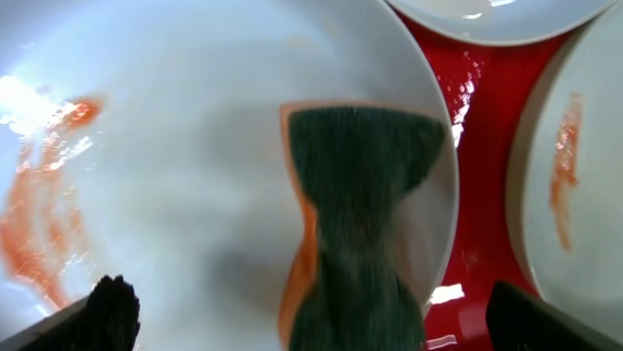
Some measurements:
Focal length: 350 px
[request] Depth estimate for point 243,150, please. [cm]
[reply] 13.0 cm
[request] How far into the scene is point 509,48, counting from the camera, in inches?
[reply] 6.0 in
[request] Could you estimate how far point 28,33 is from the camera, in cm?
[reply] 10.4 cm
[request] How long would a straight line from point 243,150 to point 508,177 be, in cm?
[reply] 12.3 cm
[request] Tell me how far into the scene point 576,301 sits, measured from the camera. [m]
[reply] 0.189 m
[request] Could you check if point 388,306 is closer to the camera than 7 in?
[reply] yes
